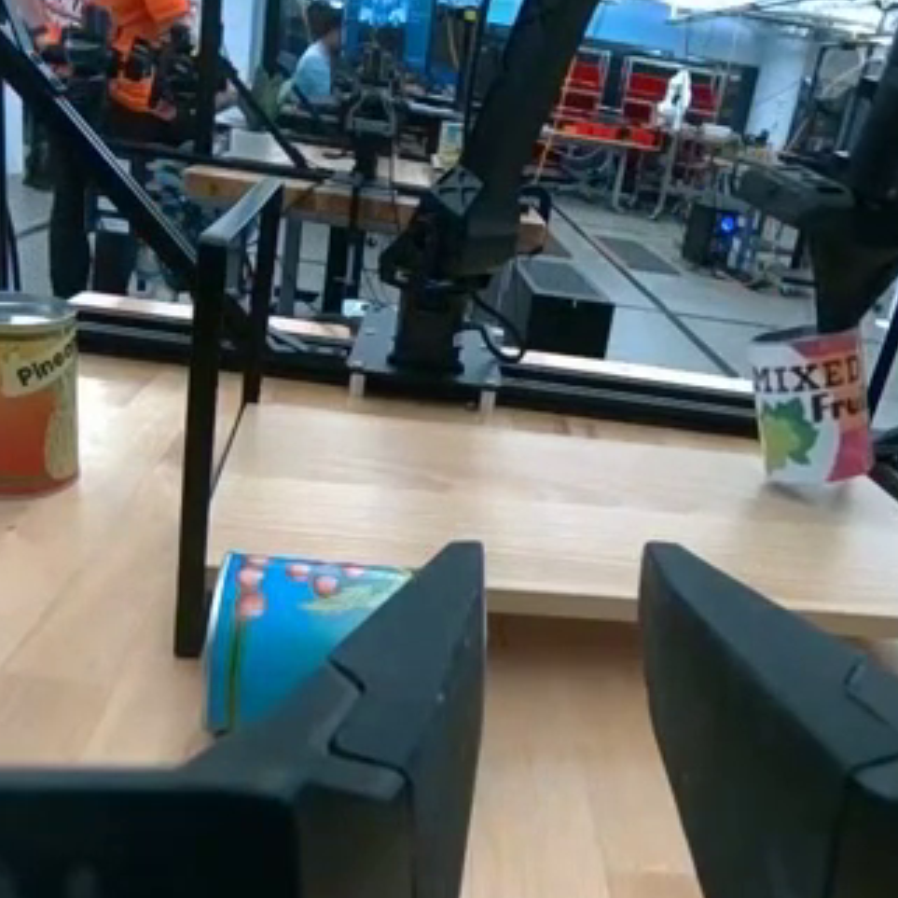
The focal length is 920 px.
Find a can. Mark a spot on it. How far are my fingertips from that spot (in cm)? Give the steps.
Where the fingertips would meet: pixel (580, 602), depth ≈ 10.9 cm
Can: pixel (4, 328), depth ≈ 45.7 cm
Forward = object depth − fingertip depth = 45.7 − 10.9 = 34.8 cm
Right of the fingertips ≈ -25.5 cm
Down from the fingertips ≈ -7.8 cm
Straight-line distance = √(forward² + right² + down²) = √(34.8² + (-25.5)² + (-7.8)²) = 43.8 cm
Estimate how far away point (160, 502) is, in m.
0.516
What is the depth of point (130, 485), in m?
0.532
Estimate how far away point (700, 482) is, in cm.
54.8
